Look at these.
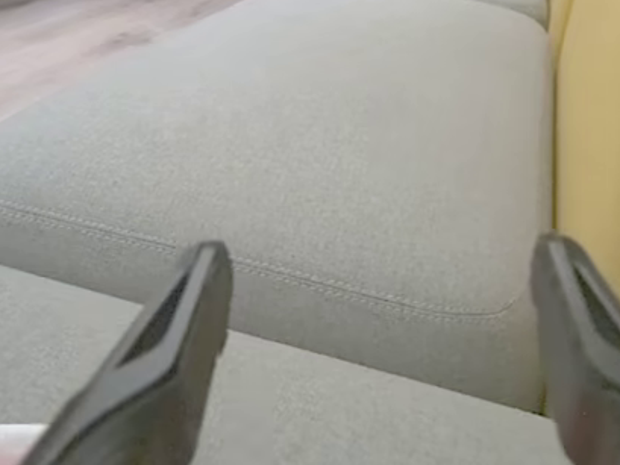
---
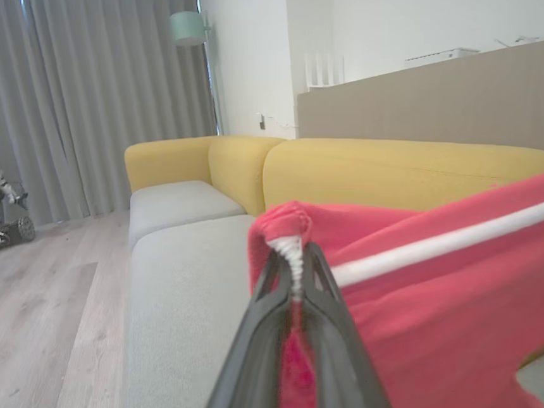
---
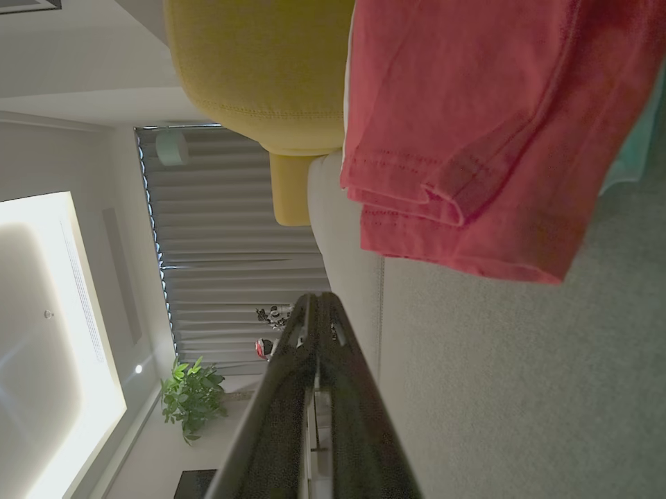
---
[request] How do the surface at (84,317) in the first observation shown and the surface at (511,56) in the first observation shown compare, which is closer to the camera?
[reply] the surface at (84,317) in the first observation shown
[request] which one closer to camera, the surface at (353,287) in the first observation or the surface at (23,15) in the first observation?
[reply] the surface at (353,287) in the first observation
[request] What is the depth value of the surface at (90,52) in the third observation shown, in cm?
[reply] roughly 162.1cm
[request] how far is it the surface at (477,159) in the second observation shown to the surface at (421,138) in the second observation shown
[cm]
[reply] roughly 43.8cm
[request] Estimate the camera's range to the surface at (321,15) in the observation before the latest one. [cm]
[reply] roughly 166.8cm
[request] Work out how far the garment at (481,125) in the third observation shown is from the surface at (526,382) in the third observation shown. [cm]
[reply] roughly 12.6cm
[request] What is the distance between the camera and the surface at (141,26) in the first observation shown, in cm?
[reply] roughly 229.2cm
